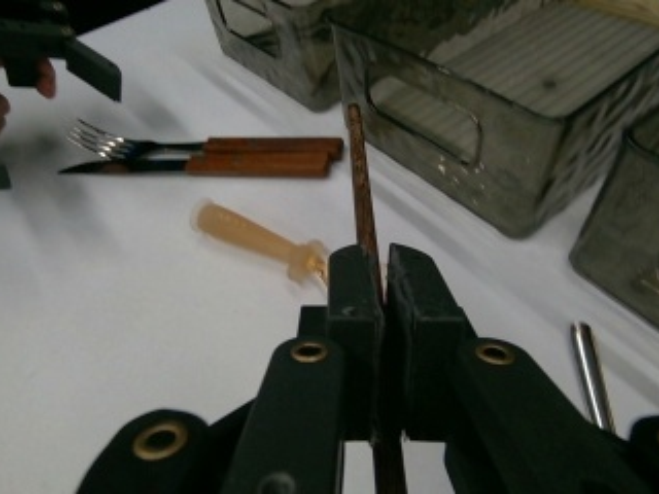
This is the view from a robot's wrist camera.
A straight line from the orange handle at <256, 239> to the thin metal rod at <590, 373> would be 16.9 cm long.
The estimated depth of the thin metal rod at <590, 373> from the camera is 18.5 cm.
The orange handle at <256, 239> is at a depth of 24.4 cm.
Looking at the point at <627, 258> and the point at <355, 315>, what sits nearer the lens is the point at <355, 315>.
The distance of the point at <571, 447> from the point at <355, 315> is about 3.4 cm.
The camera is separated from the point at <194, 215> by 28.2 cm.
